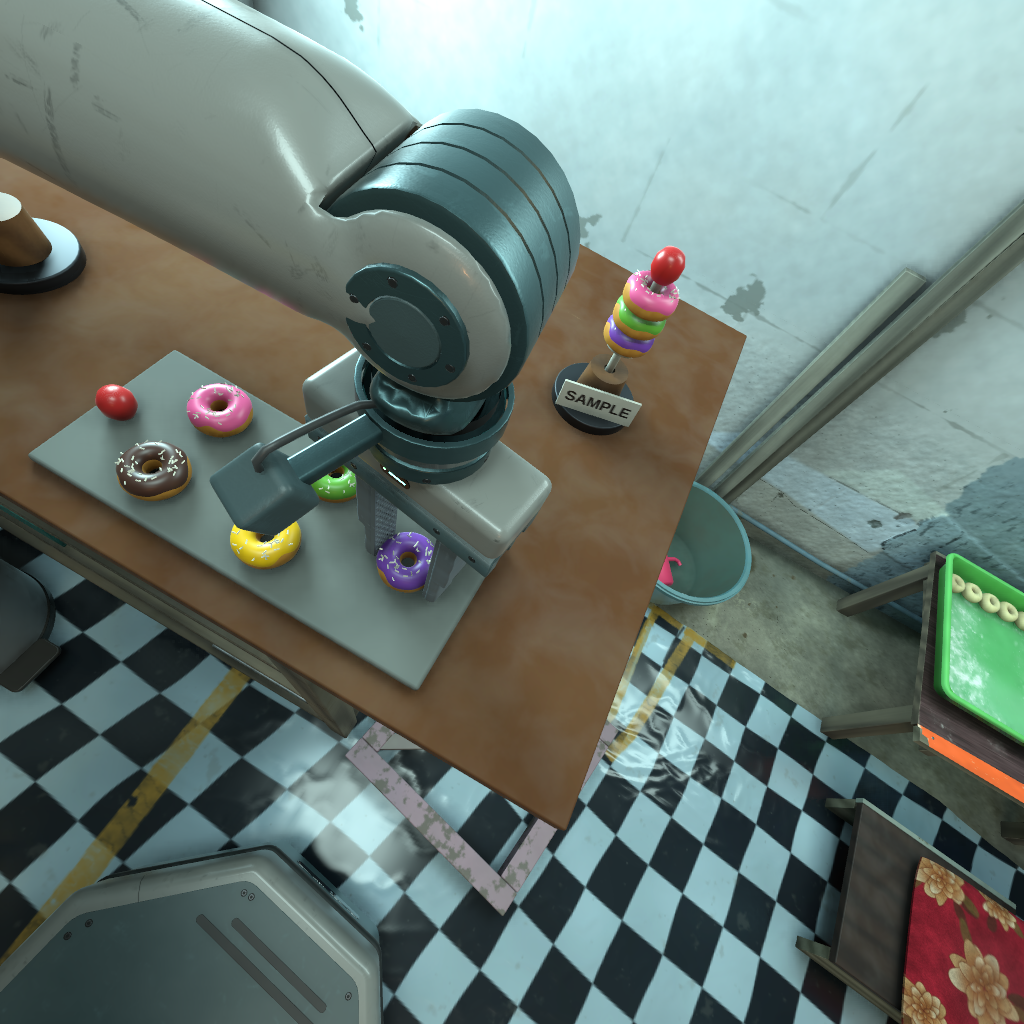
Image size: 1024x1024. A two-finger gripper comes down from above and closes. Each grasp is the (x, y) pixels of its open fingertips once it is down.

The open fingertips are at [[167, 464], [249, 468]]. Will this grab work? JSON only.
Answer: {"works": false, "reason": "misses"}

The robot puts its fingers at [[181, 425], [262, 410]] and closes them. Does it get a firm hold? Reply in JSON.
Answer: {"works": true}

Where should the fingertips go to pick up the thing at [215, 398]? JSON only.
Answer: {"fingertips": [[177, 427], [265, 405]]}

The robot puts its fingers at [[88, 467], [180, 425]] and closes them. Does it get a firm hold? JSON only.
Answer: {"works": false, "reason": "slips"}

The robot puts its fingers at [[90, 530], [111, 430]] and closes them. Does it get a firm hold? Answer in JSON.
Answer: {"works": false, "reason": "misses"}

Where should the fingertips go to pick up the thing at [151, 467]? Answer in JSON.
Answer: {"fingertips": [[109, 499], [203, 456]]}

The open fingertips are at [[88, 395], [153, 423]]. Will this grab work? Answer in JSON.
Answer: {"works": true}

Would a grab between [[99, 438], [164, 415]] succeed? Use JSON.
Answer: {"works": false, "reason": "slips"}

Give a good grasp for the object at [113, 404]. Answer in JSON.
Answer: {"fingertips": [[88, 421], [152, 398]]}

